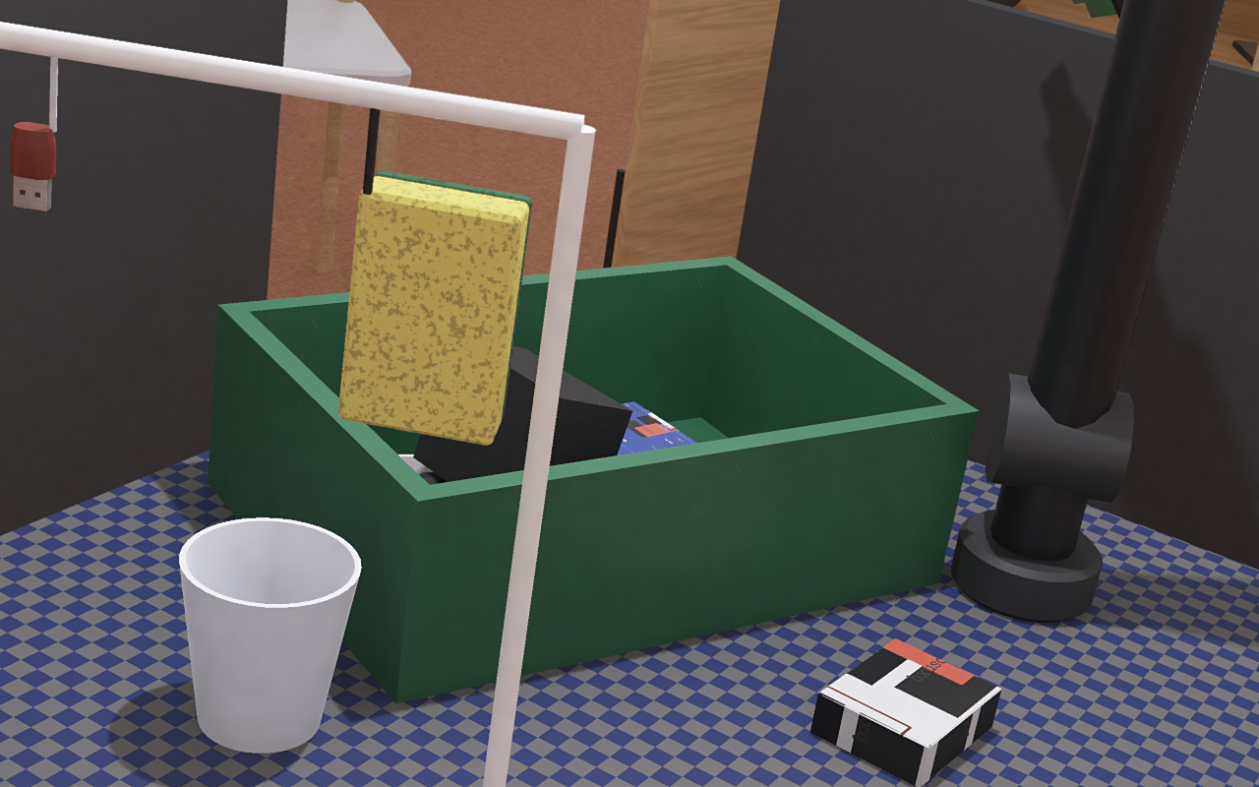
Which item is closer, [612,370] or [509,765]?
[509,765]

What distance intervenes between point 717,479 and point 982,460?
0.719 metres

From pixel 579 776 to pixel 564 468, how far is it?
160mm

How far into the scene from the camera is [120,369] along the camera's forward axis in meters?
1.646

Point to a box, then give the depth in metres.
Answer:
[905, 711], 1.046 metres

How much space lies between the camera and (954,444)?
1191 mm

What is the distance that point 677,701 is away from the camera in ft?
3.518

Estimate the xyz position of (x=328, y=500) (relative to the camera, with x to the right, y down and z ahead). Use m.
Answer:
(-0.164, 0.058, 1.075)

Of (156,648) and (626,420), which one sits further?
(626,420)

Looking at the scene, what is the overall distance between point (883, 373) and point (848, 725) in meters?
0.273

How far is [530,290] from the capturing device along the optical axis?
1281 mm

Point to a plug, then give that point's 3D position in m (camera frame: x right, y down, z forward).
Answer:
[32, 164], at (-0.204, -0.078, 0.675)

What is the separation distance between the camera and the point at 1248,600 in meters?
1.277

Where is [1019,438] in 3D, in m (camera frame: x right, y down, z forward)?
(0.231, 0.027, 1.172)

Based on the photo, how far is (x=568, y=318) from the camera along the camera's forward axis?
685mm

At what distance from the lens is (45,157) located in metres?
0.674

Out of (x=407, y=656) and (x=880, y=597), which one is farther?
(x=880, y=597)

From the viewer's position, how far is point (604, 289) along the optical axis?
1.315 meters

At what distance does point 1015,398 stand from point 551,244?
8.099 ft
